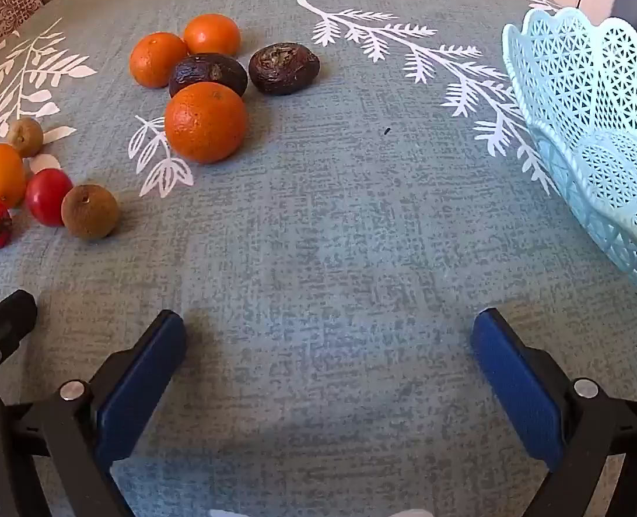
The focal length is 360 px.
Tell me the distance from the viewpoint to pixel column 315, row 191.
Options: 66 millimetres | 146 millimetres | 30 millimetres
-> 146 millimetres
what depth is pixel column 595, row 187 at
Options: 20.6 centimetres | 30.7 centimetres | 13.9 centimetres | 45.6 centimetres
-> 13.9 centimetres
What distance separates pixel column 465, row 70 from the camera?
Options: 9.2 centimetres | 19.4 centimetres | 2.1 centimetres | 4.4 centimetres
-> 19.4 centimetres
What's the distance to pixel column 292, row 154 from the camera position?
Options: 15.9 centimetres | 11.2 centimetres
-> 15.9 centimetres
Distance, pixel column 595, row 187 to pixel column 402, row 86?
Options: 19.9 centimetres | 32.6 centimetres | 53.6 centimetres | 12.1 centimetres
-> 12.1 centimetres
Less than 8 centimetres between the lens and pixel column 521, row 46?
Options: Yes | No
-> No
